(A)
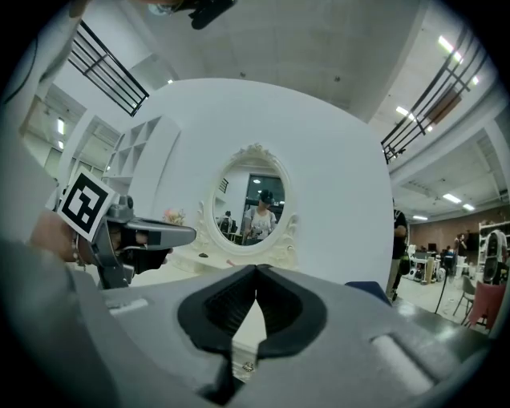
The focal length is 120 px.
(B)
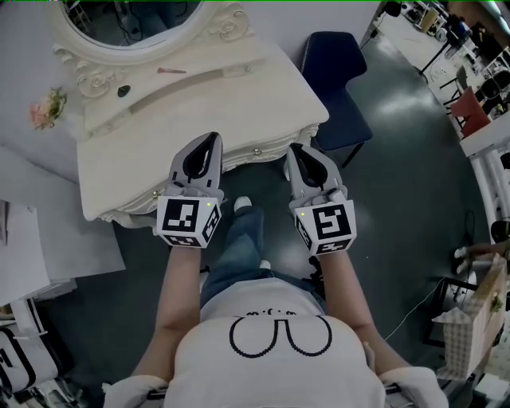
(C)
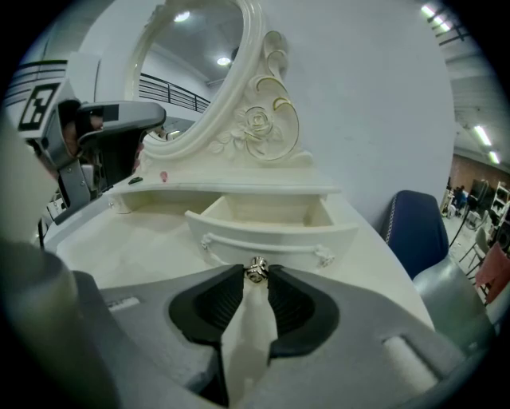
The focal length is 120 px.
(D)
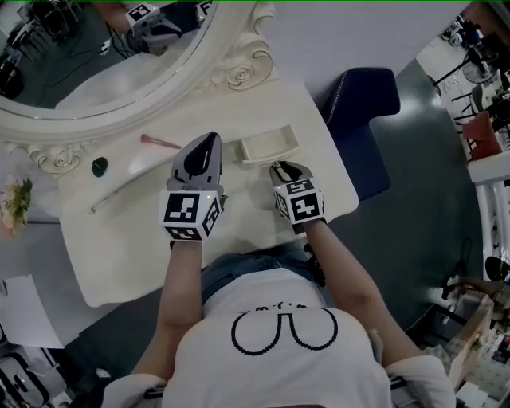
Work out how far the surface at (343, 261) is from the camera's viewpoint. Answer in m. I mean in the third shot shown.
0.139 metres
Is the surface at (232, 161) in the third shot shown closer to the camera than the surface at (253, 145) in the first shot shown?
Yep
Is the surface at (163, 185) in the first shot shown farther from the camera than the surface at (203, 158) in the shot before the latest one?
Yep
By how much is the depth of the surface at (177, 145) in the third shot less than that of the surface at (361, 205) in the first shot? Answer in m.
0.364 metres
